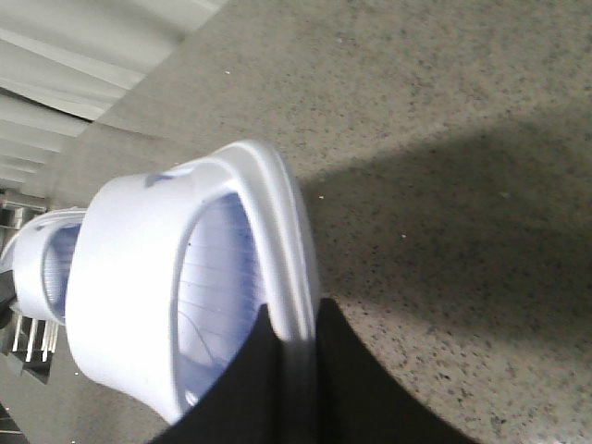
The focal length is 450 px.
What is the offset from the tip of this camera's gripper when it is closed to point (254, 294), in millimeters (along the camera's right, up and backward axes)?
(-17, 2, -47)

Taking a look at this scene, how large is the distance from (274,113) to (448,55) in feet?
0.604

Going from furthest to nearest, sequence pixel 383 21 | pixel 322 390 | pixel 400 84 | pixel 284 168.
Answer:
pixel 383 21 → pixel 400 84 → pixel 284 168 → pixel 322 390

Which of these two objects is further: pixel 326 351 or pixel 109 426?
pixel 109 426

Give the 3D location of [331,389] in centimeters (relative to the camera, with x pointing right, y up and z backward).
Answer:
(0.5, -3.0, -7.6)

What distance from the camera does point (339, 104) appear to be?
0.357 m

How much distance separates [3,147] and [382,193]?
117.5 cm

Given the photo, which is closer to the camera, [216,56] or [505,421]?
[505,421]

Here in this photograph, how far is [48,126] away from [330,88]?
85.8cm

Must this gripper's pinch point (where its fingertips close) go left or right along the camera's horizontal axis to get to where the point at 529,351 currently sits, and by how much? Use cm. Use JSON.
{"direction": "right", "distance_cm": 10.7}

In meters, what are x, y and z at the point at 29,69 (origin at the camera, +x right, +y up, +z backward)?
(-0.449, 0.237, -0.758)

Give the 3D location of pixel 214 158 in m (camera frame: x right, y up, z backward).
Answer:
(-0.025, 0.016, -0.134)

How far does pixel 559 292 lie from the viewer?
0.209 m

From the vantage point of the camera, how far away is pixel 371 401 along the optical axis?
0.071 metres

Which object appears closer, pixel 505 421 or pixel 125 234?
pixel 125 234

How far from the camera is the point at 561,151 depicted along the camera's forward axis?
0.727ft

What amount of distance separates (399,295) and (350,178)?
9.6 centimetres

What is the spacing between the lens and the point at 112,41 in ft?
2.155

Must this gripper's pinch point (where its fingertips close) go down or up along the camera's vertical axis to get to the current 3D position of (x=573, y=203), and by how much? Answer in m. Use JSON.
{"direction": "up", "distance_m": 0.036}

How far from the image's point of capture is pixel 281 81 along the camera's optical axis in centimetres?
42.9

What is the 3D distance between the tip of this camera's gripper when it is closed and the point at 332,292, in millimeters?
206

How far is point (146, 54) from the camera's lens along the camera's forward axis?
684 mm

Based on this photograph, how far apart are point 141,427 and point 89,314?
0.413 m

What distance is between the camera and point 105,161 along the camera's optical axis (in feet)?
2.708

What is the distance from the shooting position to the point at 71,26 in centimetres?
62.8

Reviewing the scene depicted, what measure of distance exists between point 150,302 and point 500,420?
178 millimetres

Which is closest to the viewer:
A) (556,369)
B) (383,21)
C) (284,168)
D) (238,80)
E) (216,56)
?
(284,168)
